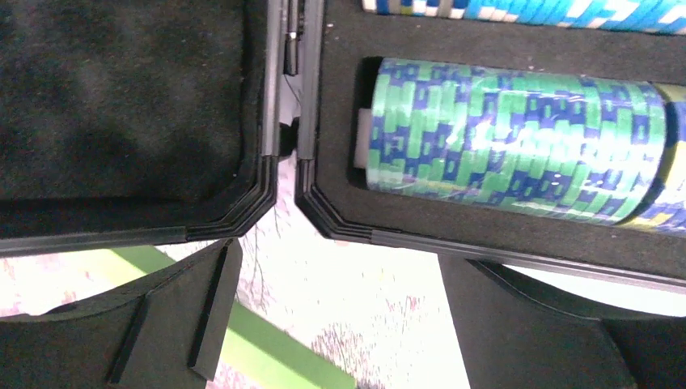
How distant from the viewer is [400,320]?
18.0cm

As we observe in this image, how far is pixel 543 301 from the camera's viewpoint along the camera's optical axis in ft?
0.255

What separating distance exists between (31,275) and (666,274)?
1.025 ft

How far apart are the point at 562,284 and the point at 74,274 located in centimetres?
26.1

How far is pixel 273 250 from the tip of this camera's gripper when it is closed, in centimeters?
4.9

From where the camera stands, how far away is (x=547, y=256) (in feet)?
0.360

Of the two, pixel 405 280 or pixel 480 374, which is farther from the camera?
pixel 405 280

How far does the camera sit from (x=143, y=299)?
0.261 feet

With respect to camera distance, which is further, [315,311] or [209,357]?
[315,311]

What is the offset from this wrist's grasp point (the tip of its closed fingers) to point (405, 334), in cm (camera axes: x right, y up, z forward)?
(3.4, -5.2, 3.2)

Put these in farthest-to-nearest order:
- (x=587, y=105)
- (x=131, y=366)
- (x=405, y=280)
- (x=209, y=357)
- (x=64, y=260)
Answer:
(x=64, y=260) → (x=405, y=280) → (x=209, y=357) → (x=587, y=105) → (x=131, y=366)

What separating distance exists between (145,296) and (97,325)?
18mm

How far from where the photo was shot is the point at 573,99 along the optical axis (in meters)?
0.095

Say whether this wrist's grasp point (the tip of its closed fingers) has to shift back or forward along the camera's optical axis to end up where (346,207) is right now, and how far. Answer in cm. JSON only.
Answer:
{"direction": "back", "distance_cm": 3.1}

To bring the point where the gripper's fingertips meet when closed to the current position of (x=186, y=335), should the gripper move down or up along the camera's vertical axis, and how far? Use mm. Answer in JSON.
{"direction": "down", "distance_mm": 20}

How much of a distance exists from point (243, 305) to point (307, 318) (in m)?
0.038

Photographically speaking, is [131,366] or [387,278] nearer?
[131,366]

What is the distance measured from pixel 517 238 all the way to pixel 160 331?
4.21 inches

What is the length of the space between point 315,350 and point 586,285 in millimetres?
140

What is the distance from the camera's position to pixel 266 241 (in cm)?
18.2

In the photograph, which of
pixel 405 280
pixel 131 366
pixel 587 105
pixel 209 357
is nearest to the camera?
pixel 131 366

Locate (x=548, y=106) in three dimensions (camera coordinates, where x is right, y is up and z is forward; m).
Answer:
(0.056, 0.025, 0.095)

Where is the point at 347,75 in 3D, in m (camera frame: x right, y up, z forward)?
(0.001, 0.041, 0.117)

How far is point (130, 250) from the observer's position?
18.9 centimetres

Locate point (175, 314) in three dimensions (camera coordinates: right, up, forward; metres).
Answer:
(-0.045, -0.031, 0.092)

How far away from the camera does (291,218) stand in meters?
0.176

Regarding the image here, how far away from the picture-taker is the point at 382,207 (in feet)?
0.385
